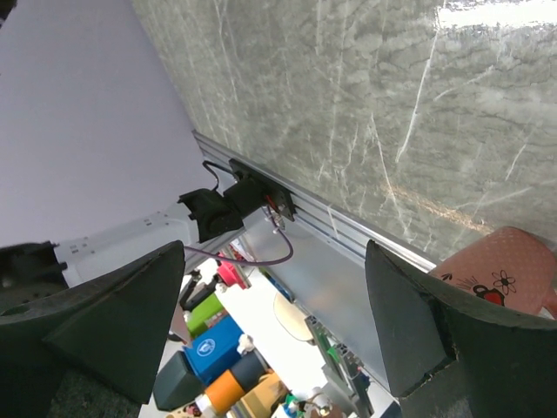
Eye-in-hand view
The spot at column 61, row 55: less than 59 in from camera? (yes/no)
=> Yes
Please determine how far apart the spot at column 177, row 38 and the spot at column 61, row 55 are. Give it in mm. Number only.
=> 250
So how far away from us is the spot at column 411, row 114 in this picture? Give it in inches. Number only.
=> 10.1
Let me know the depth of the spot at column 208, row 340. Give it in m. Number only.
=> 2.881
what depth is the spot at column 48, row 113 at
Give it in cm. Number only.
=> 65.0
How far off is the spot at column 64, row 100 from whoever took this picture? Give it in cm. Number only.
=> 65.7
